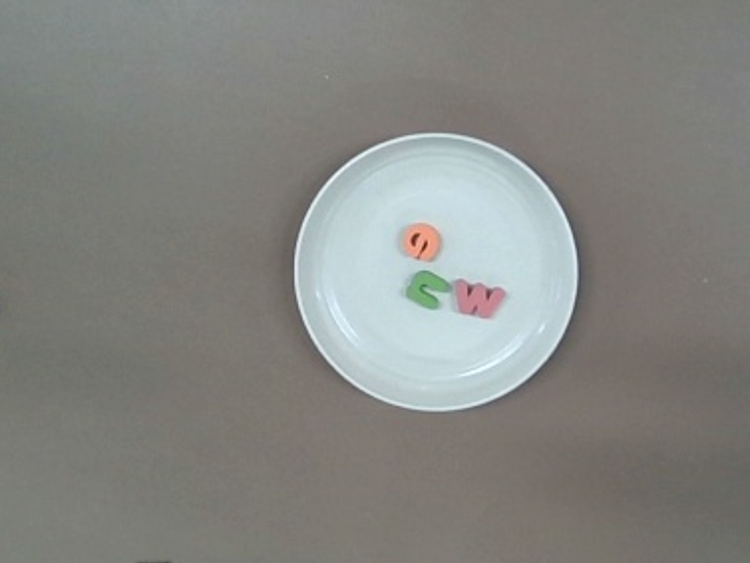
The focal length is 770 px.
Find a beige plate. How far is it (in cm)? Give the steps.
Position in the image: (353, 353)
Endpoints: (336, 172), (536, 372)
Apparent size = √((536 - 336)² + (372 - 172)²) = 283 px
Actual size ≈ 20.0 cm
Depth = focal length × actual size / apparent size = 770 × 20.0 / 283 = 54.4 cm
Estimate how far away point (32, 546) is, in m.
0.627
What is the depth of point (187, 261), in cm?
56.8
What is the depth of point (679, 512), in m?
0.604
